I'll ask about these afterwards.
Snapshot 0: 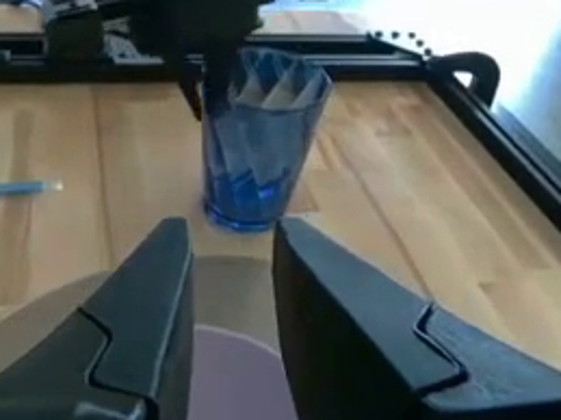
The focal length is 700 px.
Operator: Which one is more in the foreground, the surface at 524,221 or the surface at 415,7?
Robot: Pretty sure it's the surface at 524,221.
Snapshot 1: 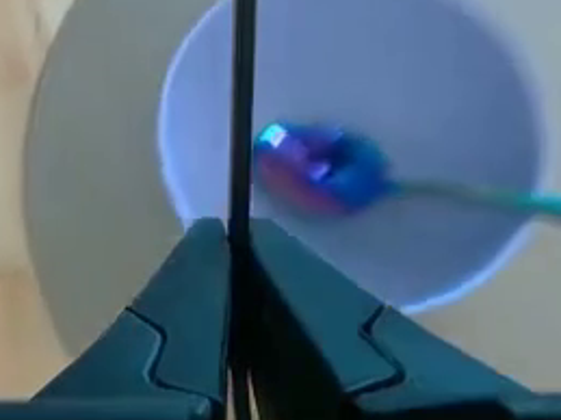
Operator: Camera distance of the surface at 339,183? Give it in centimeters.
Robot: Estimated at 30.7 cm.
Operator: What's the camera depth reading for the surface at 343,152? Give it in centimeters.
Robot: The surface at 343,152 sits about 31.5 cm away.
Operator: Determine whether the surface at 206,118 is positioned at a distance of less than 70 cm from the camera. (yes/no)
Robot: Yes.
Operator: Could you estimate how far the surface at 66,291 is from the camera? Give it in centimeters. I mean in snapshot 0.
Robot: 44.9 cm, roughly.
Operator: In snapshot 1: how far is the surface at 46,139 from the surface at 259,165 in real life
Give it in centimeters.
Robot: Just about 11.2 cm.
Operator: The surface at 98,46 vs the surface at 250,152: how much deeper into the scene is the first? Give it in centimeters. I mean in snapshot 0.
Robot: Approximately 17.7 cm.
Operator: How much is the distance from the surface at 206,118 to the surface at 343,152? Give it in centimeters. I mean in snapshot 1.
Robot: approx 6.2 cm
